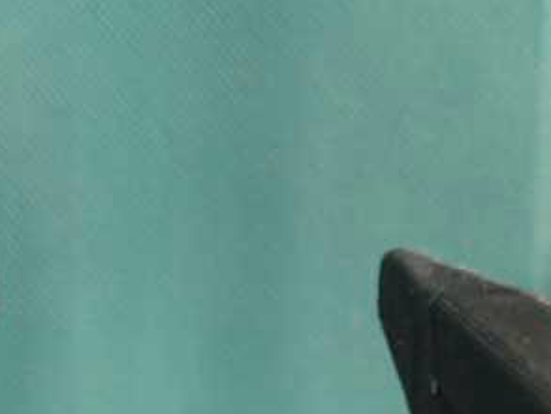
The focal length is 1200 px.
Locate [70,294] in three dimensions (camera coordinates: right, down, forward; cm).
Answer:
(-3.8, 1.6, 21.9)

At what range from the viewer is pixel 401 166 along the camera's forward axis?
0.229 m

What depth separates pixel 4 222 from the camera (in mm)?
218

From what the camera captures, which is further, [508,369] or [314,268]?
[314,268]

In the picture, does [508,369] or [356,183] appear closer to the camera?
[508,369]

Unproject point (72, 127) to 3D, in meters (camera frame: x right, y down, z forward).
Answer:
(-0.038, -0.015, 0.220)

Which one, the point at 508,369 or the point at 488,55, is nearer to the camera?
the point at 508,369

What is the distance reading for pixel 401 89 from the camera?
0.230m

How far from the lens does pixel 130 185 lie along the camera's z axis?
222mm

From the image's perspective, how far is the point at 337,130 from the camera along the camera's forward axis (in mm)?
228

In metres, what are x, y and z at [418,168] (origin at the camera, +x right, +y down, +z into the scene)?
(0.027, -0.007, 0.230)

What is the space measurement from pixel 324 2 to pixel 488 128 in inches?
1.54

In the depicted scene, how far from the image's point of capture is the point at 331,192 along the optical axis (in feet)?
0.745

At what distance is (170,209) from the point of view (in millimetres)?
222

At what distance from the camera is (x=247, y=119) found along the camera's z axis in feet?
0.739

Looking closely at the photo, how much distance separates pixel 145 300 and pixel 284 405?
0.033 m

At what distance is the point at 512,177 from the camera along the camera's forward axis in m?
0.232

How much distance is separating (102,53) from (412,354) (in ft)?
0.325

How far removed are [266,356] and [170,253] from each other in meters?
0.026

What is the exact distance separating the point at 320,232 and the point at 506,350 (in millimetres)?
110

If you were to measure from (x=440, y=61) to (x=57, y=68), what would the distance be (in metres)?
0.072
